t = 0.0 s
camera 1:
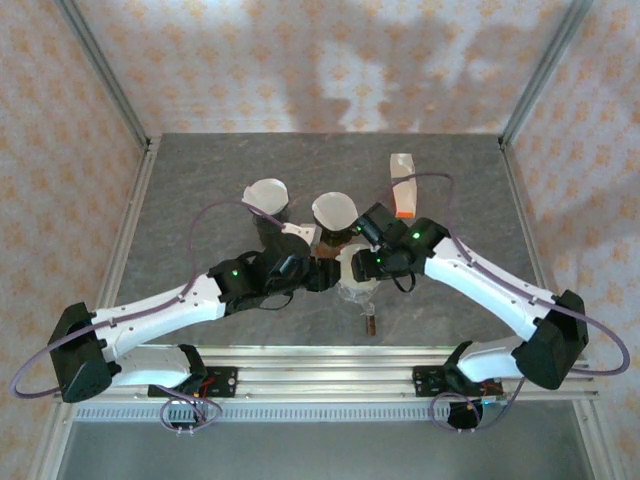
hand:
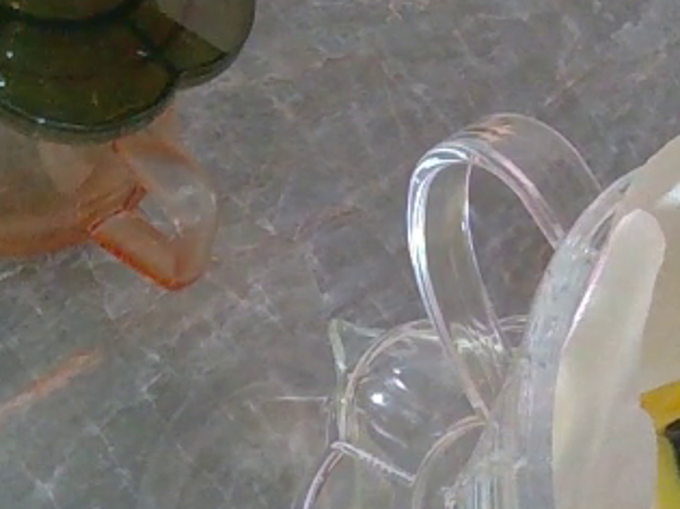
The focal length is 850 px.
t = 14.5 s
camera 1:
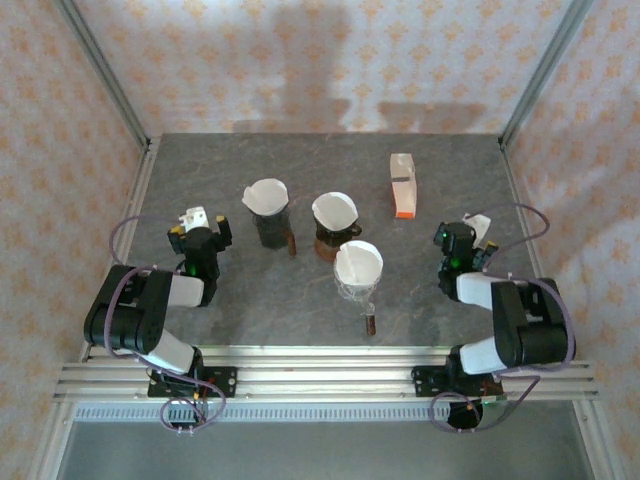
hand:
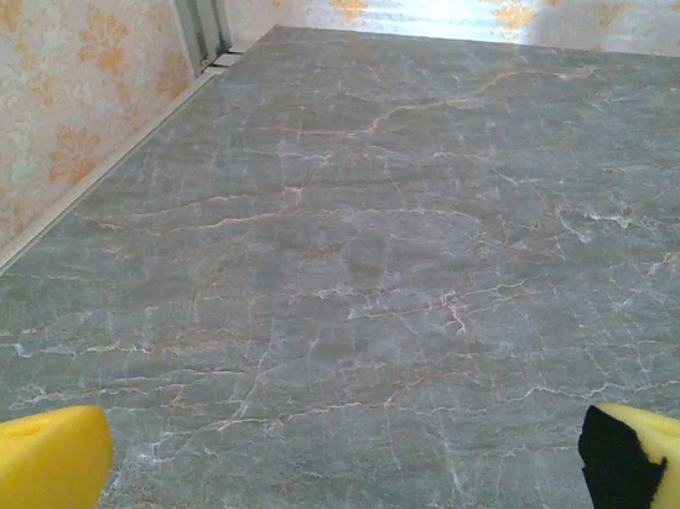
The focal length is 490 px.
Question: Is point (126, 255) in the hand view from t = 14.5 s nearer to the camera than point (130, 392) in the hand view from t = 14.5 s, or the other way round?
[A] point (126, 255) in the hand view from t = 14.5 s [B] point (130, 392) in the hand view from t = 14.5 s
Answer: [B]

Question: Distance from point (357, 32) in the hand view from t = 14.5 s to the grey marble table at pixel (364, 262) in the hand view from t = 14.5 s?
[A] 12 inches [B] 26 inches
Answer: [A]

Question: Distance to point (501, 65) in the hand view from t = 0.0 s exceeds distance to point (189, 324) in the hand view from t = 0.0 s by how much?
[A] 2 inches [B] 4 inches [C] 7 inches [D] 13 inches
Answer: [B]

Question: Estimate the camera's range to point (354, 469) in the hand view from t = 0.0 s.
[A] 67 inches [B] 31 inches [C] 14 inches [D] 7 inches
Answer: [D]

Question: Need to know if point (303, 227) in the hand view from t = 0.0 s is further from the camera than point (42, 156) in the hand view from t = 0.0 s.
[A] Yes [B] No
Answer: [A]

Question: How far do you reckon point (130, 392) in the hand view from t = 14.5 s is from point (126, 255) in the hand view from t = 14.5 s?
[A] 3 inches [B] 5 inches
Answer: [A]

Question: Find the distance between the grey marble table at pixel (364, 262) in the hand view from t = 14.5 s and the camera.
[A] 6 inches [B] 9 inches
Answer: [B]

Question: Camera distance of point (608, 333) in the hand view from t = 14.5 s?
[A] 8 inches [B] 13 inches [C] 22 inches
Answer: [A]

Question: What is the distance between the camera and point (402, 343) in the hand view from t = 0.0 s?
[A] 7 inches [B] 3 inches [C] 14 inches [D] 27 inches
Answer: [A]

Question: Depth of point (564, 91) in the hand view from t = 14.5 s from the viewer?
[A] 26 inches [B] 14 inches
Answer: [B]

